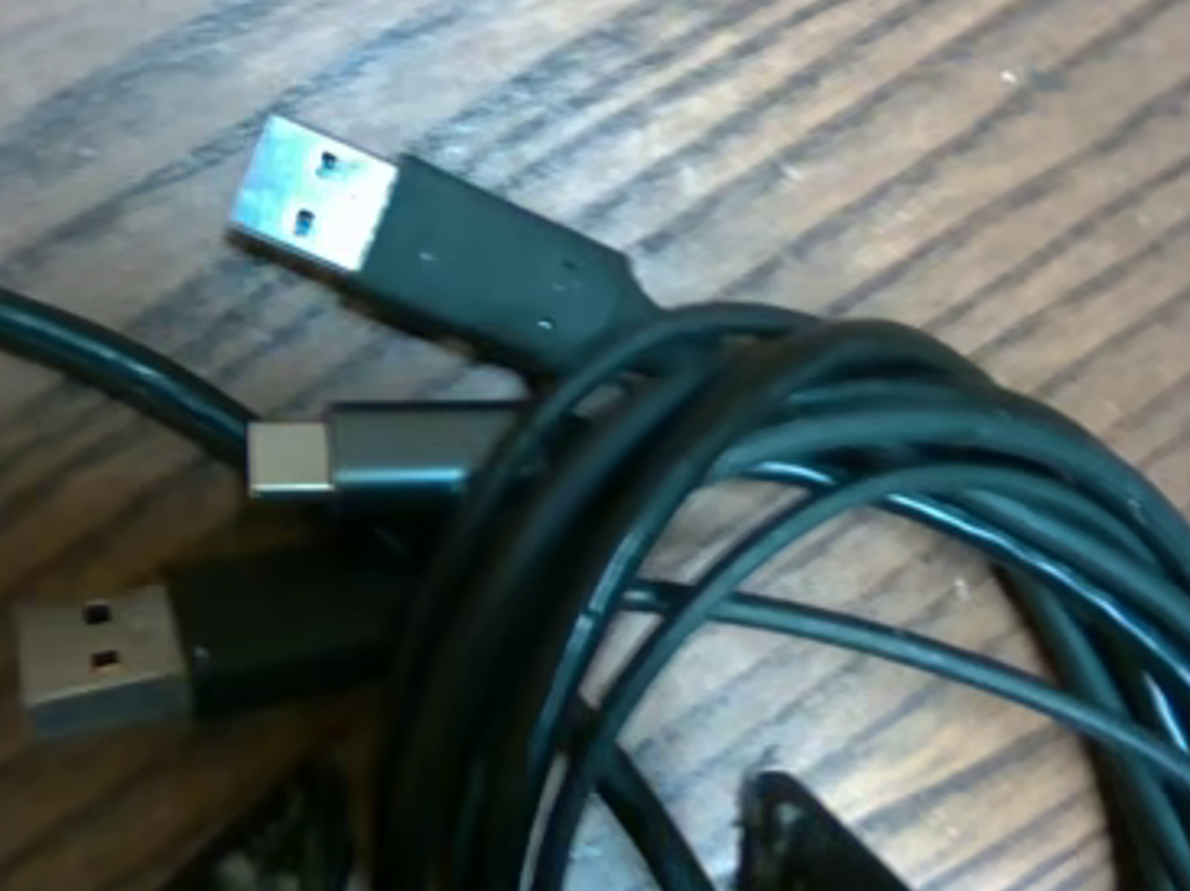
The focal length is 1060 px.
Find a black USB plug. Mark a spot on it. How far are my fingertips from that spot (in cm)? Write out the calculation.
Where the fingertips would meet: pixel (548, 819), depth ≈ 9.5 cm
Black USB plug: pixel (486, 278), depth ≈ 10.4 cm
Ahead = object depth - fingertip depth = 10.4 - 9.5 = 0.9 cm
Right of the fingertips ≈ -0.6 cm
Down from the fingertips ≈ -5.0 cm
Straight-line distance = sqrt(ahead^2 + right^2 + down^2) = sqrt(0.9^2 + (-0.6)^2 + (-5.0)^2) = 5.1 cm
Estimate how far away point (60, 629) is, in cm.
9.3
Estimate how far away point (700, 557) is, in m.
0.114
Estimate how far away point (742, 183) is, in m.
0.115
